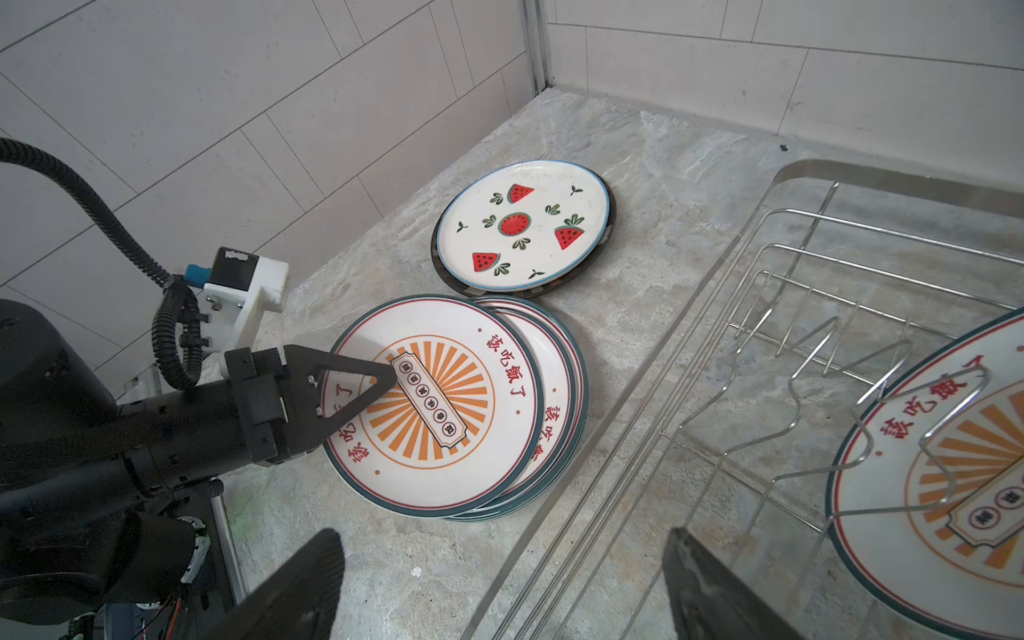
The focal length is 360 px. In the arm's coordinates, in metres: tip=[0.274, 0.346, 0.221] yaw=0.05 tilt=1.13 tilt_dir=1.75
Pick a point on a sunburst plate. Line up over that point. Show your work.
Sunburst plate: pixel (465, 438)
Spot straight below the gripper: (566, 602)
Offset right in the image ≈ -0.062 m
Offset up in the image ≈ 0.101 m
Image right, in the arm's axes = (cos(yaw), sin(yaw)) = (cos(0.05), sin(0.05)) = (0.999, 0.050)
Image up, in the arm's axes = (-sin(yaw), cos(yaw)) = (-0.050, 0.999)
Move = offset right × image right + offset up × image up = -0.062 × (0.999, 0.050) + 0.101 × (-0.050, 0.999) = (-0.067, 0.098) m
New position = tip + move = (0.274, 0.346) + (-0.067, 0.098) = (0.207, 0.444) m
Distance to move = √((-0.067)² + 0.098²) = 0.119 m
Lined up before the move (within 0.02 m)? 0.119 ≥ 0.02, so no
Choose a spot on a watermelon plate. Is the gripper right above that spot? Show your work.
Watermelon plate: pixel (521, 227)
Spot straight below the gripper: (566, 602)
Offset right in the image ≈ -0.003 m
Offset up in the image ≈ 0.351 m
Image right, in the arm's axes = (cos(yaw), sin(yaw)) = (cos(0.05), sin(0.05)) = (0.999, 0.050)
Image up, in the arm's axes = (-sin(yaw), cos(yaw)) = (-0.050, 0.999)
Move = offset right × image right + offset up × image up = -0.003 × (0.999, 0.050) + 0.351 × (-0.050, 0.999) = (-0.021, 0.350) m
New position = tip + move = (0.274, 0.346) + (-0.021, 0.350) = (0.253, 0.696) m
Distance to move = √((-0.021)² + 0.350²) = 0.351 m
Lined up (within 0.02 m)? 0.351 ≥ 0.02, so no
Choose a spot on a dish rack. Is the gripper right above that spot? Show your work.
Dish rack: pixel (912, 183)
Spot straight below the gripper: (566, 602)
Offset right in the image ≈ 0.252 m
Offset up in the image ≈ 0.192 m
Image right, in the arm's axes = (cos(yaw), sin(yaw)) = (cos(0.05), sin(0.05)) = (0.999, 0.050)
Image up, in the arm's axes = (-sin(yaw), cos(yaw)) = (-0.050, 0.999)
Move = offset right × image right + offset up × image up = 0.252 × (0.999, 0.050) + 0.192 × (-0.050, 0.999) = (0.242, 0.204) m
New position = tip + move = (0.274, 0.346) + (0.242, 0.204) = (0.516, 0.550) m
Distance to move = √(0.242² + 0.204²) = 0.317 m
Lined up (within 0.02 m)? 0.317 ≥ 0.02, so no
